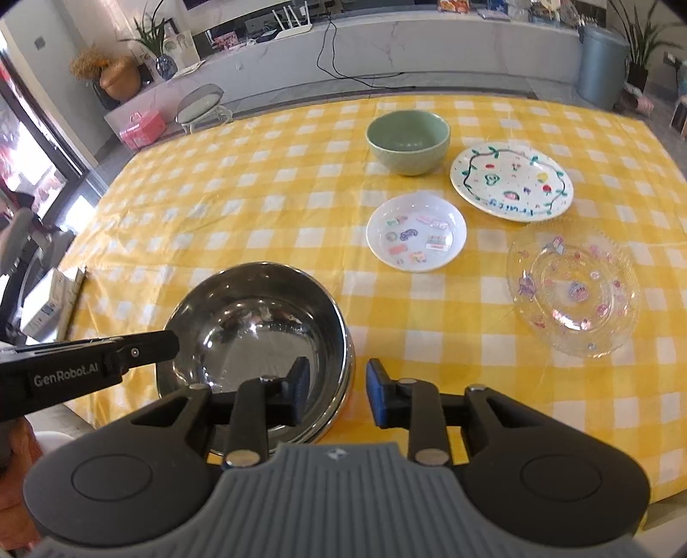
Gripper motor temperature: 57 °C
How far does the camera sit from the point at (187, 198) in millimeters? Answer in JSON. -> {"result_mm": 460}
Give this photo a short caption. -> Tableware on a yellow checked tablecloth
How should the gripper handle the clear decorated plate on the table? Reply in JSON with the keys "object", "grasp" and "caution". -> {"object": "clear decorated plate", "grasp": "pinch the rim gently from one side", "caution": "it may be fragile, so use light force and keep it level"}
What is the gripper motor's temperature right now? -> The gripper motor is at 57 °C.
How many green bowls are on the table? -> Just one
